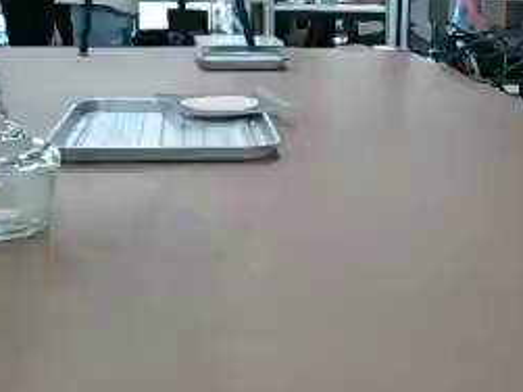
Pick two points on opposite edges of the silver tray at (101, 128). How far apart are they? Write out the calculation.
Actual span ≈ 20.3 cm
Edges: (53, 129), (276, 129)
Span in the image = 276 − 53 = 223 px
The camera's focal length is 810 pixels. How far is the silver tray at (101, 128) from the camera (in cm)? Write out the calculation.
Distance from the camera = focal length × actual span ÷ span in the image = 810 × 20.3 ÷ 223 = 73.7 cm
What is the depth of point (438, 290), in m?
0.420
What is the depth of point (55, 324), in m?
0.368
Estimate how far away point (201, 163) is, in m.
0.674
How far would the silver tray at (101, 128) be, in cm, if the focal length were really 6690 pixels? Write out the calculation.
Distance from the camera = focal length × actual span ÷ span in the image = 6690 × 20.3 ÷ 223 = 609.0 cm
